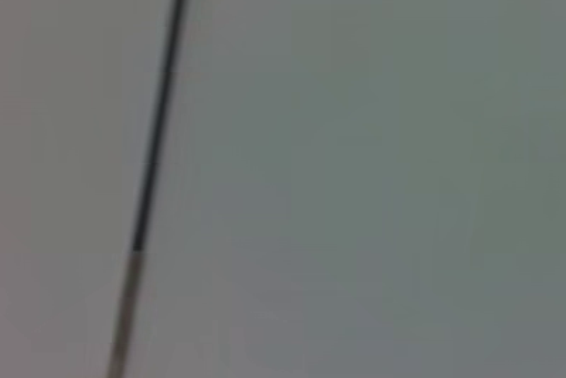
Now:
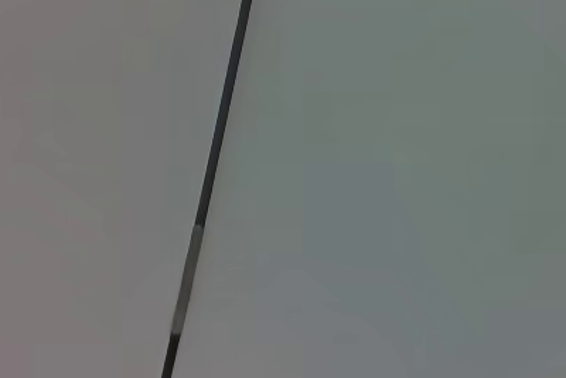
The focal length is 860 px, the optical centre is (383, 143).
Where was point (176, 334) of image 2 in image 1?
out of view
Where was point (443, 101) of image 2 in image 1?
[450, 67]
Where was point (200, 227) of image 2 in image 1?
[137, 253]
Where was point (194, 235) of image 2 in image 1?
[134, 260]
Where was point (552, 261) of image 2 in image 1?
out of view
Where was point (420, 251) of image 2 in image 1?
[429, 261]
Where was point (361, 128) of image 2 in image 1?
[346, 107]
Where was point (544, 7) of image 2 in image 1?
out of view
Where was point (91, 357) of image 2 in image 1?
out of view
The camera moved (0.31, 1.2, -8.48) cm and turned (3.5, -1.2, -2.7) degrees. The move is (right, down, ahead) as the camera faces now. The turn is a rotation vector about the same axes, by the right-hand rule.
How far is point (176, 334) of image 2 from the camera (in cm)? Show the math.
Same point in image 1: out of view, so can't triangulate
Depth ≈ 35.4 cm
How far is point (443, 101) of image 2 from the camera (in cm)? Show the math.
Same point in image 1: (450, 67)
Lens distortion: small
Corrected for the turn = (450, 67) rotated by (-3.5, 1.2, 2.7) degrees = (470, 123)
Shift in x = 470 - 443 = 27 px
Pixels from centre = 470 - 383 = 87 px
Depth = (focal length * move right - pixels from centre * move ahead) / shift = (860 * 0.31 - 87 * (-8.48)) / 27 = (266.6 - (-737.76)) / 27 = 1004.36 / 27 = 37.2 cm
